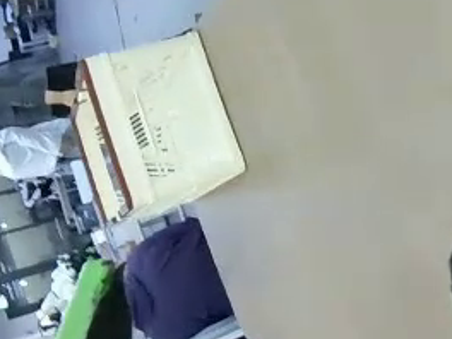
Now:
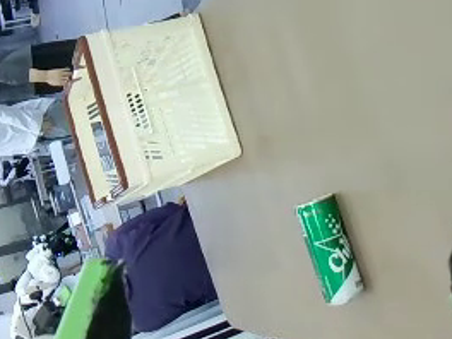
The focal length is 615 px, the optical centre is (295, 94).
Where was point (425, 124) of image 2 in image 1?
[416, 132]
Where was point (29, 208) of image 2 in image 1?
[54, 227]
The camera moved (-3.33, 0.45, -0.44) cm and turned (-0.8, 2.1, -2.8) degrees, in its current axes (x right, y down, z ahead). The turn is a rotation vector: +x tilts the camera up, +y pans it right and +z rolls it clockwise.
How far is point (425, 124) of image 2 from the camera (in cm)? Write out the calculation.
Match in image 1: (416, 132)
Lens distortion: small
Corrected for the turn = (416, 132) rotated by (0.8, -2.1, 2.8) degrees = (391, 128)
Parallax in x = 391 - 425 = -34 px
Pixels from centre = 391 - 295 = 96 px
Depth = (focal length × move right - pixels from centre × move ahead) / parallax = (615 × (-3.33) - 96 × (-0.44)) / (-34) = (-2047.95 - (-42.24)) / (-34) = -2005.71 / (-34) = 59.0 cm
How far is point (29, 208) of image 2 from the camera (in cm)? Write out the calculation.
Match in image 1: (54, 227)
Lens distortion: too large to triangulate
Depth by eye ≈ 670.2 cm
